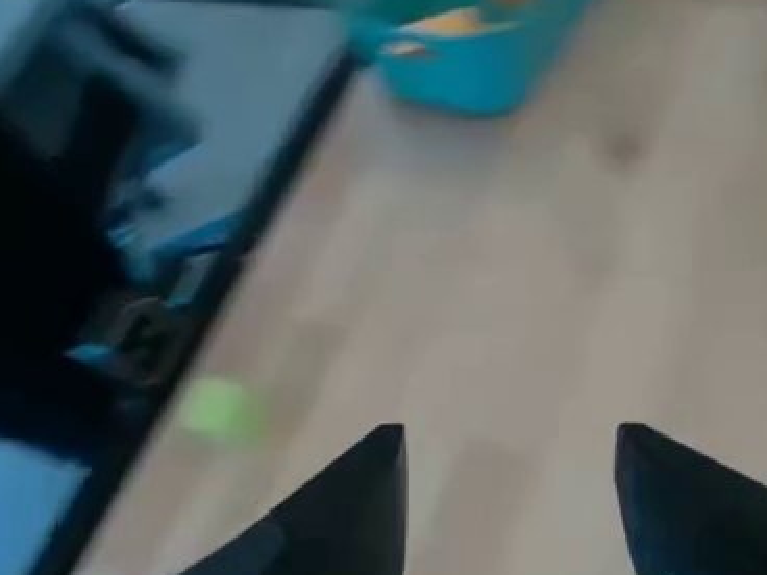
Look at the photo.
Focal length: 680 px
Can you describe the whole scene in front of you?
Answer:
Your two dark gripper fingers reach in at the bottom over a light, wood-look surface. A small bright green object sits near the surface's dark edge on the left, and a blue container with something pale inside stands at the top. Beyond the edge on the left are dark shapes and some bluish items, and the whole view is blurry.
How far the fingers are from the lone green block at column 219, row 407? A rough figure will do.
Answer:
31 cm
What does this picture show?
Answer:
It shows a blurry view past two dark gripper fingers of a pale wood-look surface with a small green object and a blue basket-like container on it.
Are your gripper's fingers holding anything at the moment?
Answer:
No, nothing.
